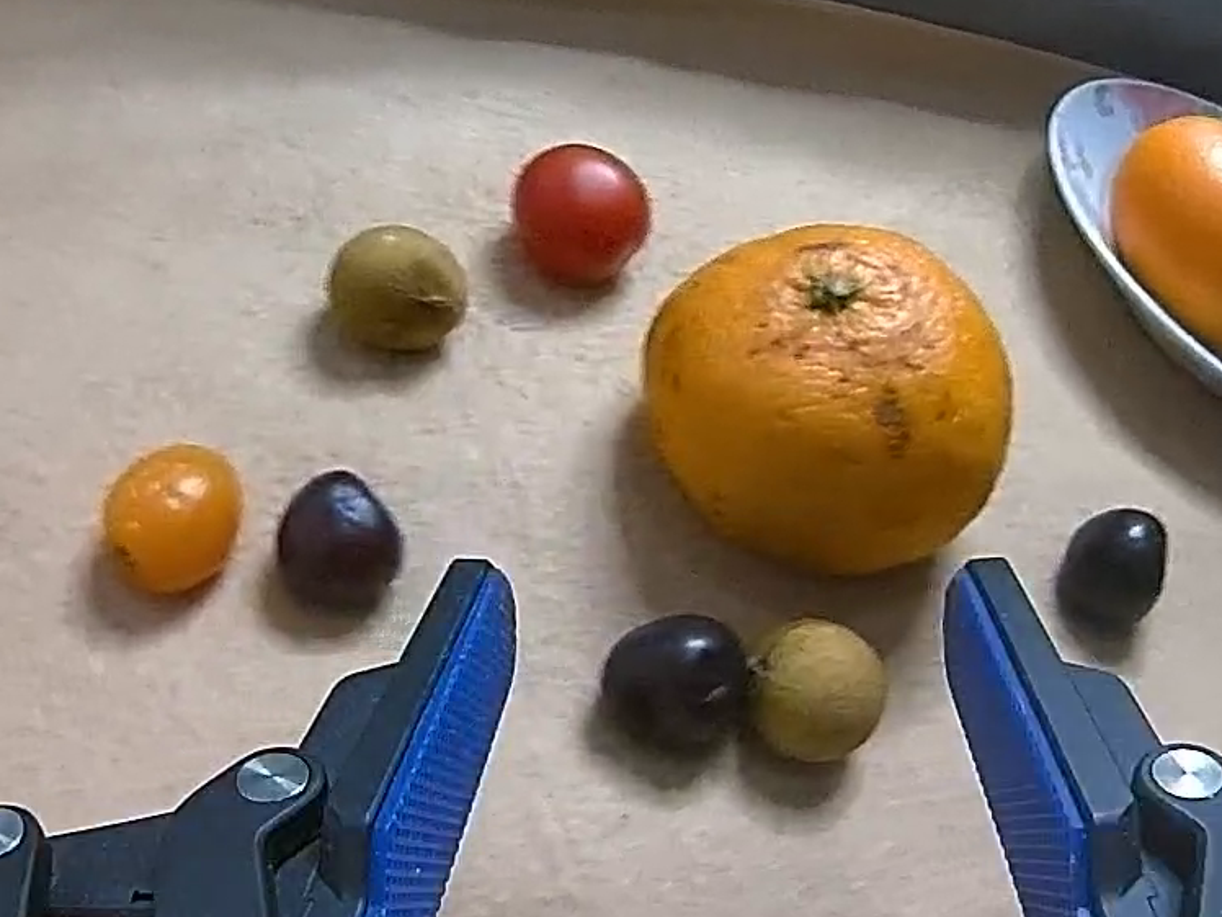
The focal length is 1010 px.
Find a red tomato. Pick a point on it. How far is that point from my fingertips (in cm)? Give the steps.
Where the fingertips would meet: at (728, 586), depth ≈ 13.1 cm
Red tomato: at (579, 210), depth ≈ 22.5 cm
Ahead = object depth - fingertip depth = 22.5 - 13.1 = 9.4 cm
Right of the fingertips ≈ -3.4 cm
Down from the fingertips ≈ -6.1 cm
Distance = √(ahead² + right² + down²) = √(9.4² + (-3.4)² + (-6.1)²) = 11.7 cm
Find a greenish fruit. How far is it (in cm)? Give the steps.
Location: (396, 285)
Opposite edges: (393, 359), (400, 227)
Apparent size = √((400 - 393)² + (359 - 227)²) = 132 px
Physical size ≈ 2.8 cm
Depth = focal length · physical size / apparent size = 1010 · 2.8 / 132 = 21.4 cm
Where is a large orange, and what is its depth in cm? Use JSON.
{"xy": [829, 399], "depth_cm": 17.0}
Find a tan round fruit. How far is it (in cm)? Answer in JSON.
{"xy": [814, 688], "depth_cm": 15.9}
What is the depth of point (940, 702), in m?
0.185
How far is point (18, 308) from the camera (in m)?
0.180
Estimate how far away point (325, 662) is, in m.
0.156
